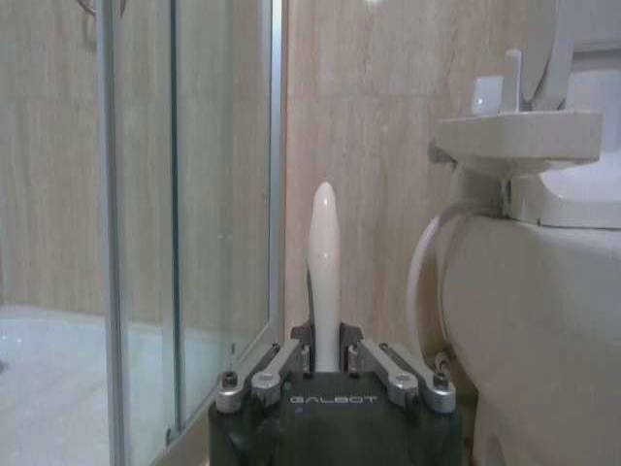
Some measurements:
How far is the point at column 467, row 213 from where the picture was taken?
47.6 cm, roughly.

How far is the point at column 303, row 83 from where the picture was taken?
62.6 cm, roughly.

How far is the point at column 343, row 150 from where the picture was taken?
61.3 cm, roughly.

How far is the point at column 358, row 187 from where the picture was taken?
60.9 cm, roughly.

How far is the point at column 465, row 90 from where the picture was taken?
58.0 cm, roughly.

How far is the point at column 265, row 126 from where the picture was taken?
59.3 cm, roughly.

